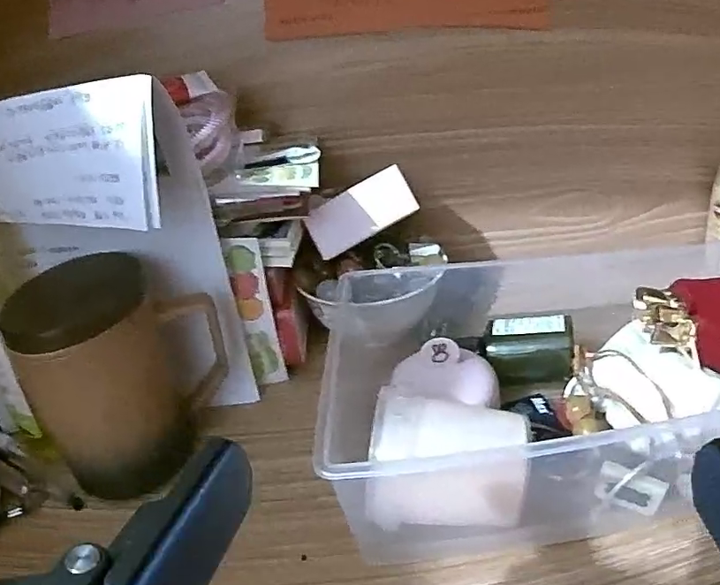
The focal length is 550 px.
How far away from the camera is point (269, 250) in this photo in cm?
32.3

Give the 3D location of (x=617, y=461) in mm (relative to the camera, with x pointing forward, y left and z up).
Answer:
(190, -99, -68)

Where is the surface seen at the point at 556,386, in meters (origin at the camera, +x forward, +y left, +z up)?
(0.308, -0.116, -0.057)

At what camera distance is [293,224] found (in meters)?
0.344

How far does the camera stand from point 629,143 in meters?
0.402

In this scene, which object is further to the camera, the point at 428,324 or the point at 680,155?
the point at 680,155

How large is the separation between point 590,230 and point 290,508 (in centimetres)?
33.5

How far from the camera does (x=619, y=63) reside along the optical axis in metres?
0.371

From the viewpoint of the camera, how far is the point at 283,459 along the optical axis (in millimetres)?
302

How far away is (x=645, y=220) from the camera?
1.424 ft

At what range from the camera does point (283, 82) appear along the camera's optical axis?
377 mm

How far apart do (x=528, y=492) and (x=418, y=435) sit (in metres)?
0.051

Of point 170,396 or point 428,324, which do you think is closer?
point 170,396

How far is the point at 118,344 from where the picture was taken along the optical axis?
0.246m

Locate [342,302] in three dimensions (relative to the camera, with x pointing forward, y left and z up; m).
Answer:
(0.302, 0.010, -0.006)

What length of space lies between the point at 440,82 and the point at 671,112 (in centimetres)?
20.3

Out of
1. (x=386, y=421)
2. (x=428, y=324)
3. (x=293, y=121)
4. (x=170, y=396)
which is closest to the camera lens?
(x=386, y=421)

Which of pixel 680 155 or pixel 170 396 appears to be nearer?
pixel 170 396

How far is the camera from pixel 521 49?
1.208 feet

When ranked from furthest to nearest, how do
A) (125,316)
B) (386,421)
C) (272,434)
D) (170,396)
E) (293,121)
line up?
(293,121)
(272,434)
(170,396)
(125,316)
(386,421)

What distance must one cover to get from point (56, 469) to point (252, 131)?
9.97 inches

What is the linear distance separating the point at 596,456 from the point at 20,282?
328 mm

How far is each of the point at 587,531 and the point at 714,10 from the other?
422 mm
